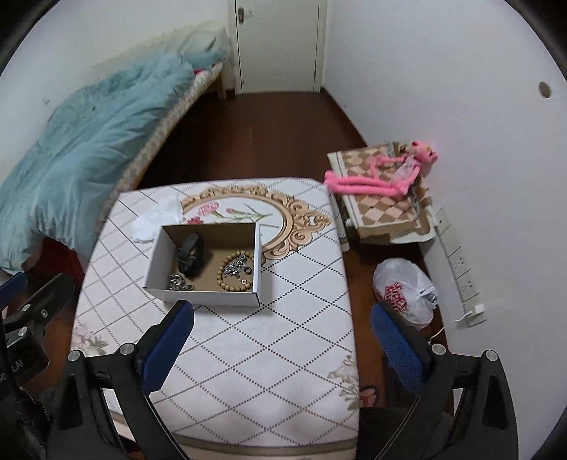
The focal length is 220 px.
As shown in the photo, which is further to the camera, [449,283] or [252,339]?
[449,283]

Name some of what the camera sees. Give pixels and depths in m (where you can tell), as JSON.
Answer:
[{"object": "pink plush toy", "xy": [383, 176], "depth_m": 0.839}, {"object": "wooden bead bracelet", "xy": [222, 274]}, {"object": "open cardboard box", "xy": [201, 293], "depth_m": 0.282}, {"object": "plastic bag", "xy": [404, 289], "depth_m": 0.616}, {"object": "patterned table", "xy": [266, 354], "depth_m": 0.297}, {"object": "black band", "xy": [191, 256]}]

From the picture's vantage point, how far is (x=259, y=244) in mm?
335

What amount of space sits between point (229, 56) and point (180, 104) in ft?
4.139

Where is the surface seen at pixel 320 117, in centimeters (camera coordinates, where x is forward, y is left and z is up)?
(160.3, -32.2, 103.5)

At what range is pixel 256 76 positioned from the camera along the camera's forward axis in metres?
1.785

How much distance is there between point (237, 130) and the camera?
1.470m

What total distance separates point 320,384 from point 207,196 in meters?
0.436

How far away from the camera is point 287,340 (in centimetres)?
30.9

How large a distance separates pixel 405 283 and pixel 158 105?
116.1 centimetres

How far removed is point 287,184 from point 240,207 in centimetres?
12.3

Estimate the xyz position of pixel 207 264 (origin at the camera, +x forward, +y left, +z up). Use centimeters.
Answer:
(37.7, 13.4, -4.3)

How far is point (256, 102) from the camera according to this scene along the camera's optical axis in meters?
1.784

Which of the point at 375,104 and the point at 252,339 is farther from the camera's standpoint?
the point at 375,104

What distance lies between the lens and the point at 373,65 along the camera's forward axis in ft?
2.886

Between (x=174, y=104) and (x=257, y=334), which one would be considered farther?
(x=174, y=104)

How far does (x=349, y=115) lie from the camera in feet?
4.724

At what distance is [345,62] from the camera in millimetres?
1224
